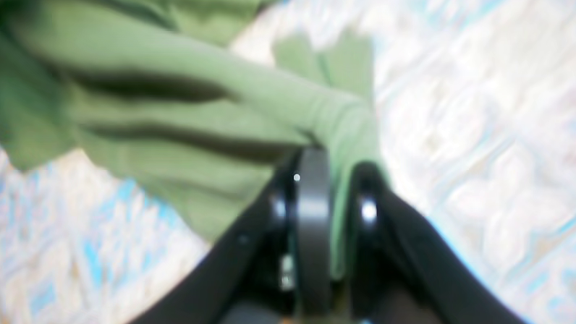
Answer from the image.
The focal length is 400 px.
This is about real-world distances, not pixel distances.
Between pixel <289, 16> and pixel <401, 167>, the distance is 18.9 cm.
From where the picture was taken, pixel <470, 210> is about 27.1 cm away.
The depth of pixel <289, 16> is 39.3 cm.
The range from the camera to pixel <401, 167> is 29.9 cm.
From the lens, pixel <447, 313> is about 5.8 cm away.
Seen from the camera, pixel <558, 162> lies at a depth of 26.6 cm.
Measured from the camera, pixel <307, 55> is 36.9 cm away.
